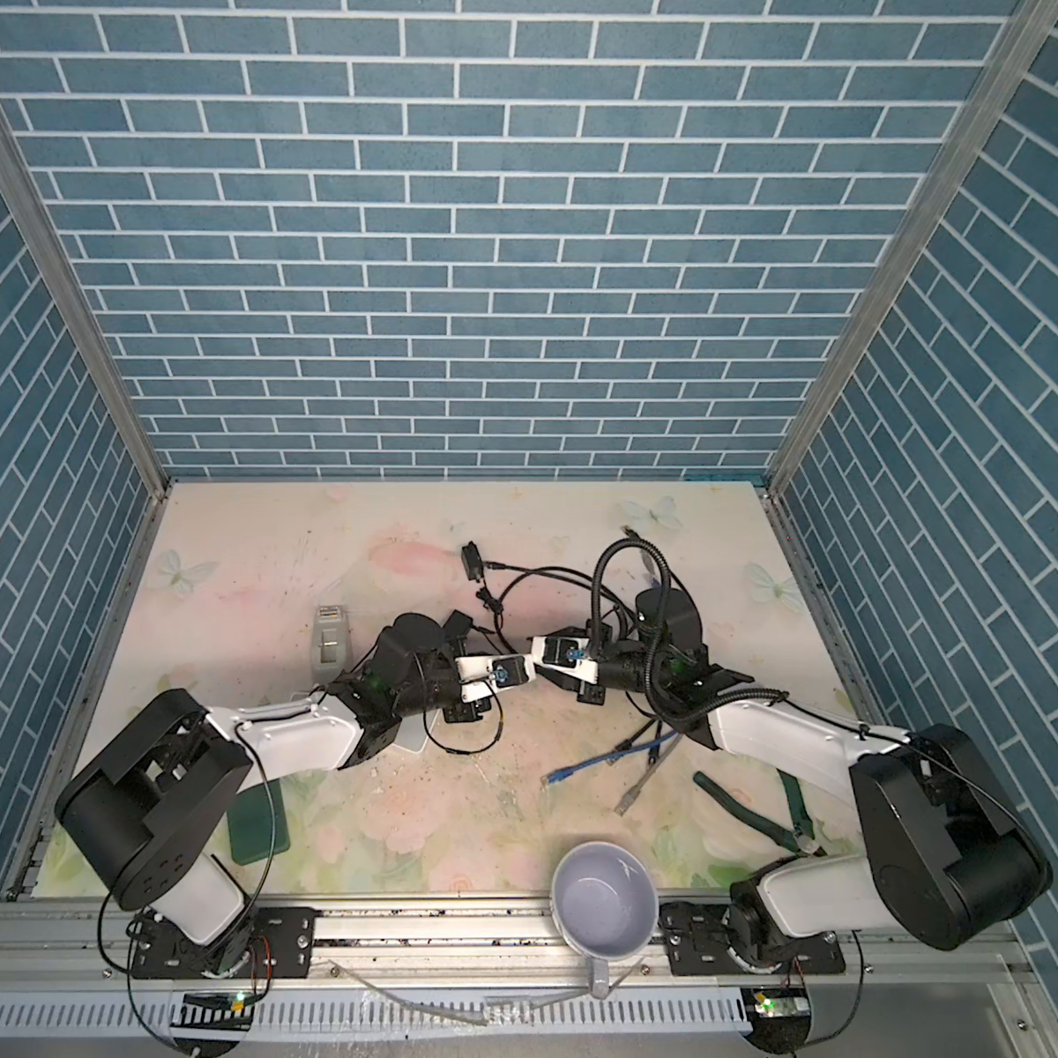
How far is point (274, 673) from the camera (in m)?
0.99
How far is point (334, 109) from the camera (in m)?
0.80
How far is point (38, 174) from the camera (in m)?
0.85
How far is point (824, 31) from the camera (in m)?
0.74
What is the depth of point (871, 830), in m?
0.47
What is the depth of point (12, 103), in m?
0.79
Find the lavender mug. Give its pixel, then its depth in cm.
(606, 897), 78.1 cm
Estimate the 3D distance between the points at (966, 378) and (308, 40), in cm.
90.5
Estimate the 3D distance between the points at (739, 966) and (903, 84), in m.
1.06
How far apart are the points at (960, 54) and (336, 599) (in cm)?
107.5
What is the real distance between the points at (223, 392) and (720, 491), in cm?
93.8
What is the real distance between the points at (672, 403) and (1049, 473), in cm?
53.1
